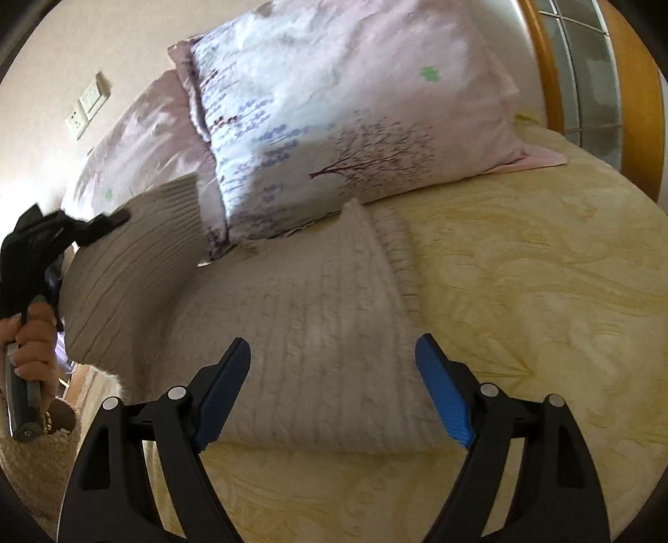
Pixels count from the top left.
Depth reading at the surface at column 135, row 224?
18.8 centimeters
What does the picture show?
A beige cable-knit item lies on a bed with a yellow patterned cover and printed pillows, while a hand-held black gripper on the left lifts one side of the knit and another gripper's jaws show in the foreground.
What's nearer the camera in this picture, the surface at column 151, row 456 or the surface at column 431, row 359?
the surface at column 431, row 359
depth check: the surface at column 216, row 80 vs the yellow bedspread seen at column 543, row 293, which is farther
the surface at column 216, row 80
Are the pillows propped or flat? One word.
Propped
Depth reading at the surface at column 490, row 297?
15.5 centimeters
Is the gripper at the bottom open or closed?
It is open.
